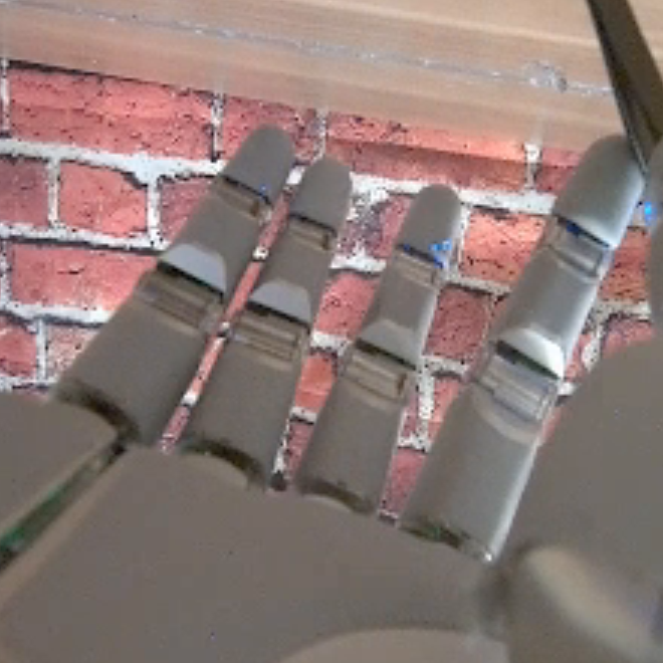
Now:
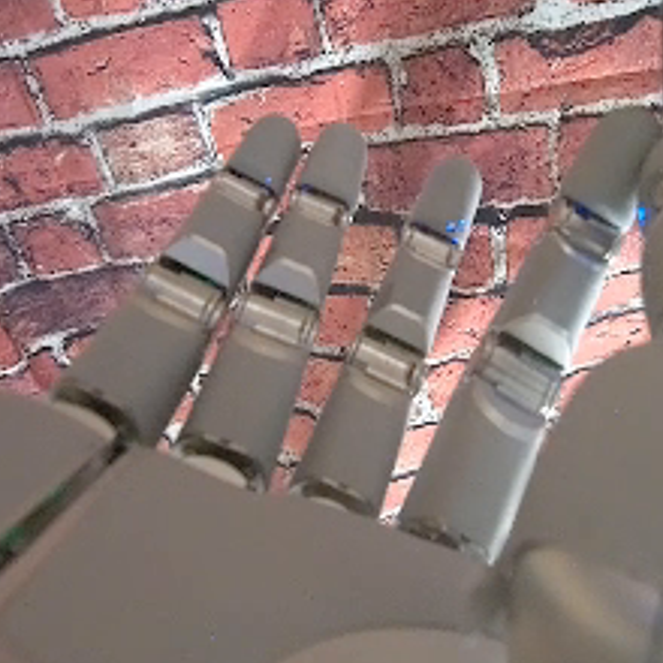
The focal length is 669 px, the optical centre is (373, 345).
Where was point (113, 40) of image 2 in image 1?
[93, 254]
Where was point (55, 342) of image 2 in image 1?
out of view
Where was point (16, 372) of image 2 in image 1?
out of view
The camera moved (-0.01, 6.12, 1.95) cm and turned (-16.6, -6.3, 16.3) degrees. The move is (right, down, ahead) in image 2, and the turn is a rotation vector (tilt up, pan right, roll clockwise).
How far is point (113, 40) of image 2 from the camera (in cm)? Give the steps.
Same point in image 1: (93, 254)
Lens distortion: small, but non-square pixels can throw off triangulation
Depth ~ 60.8 cm
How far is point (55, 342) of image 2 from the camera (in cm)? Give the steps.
Same point in image 1: out of view, so can't triangulate
Depth ~ 76.8 cm
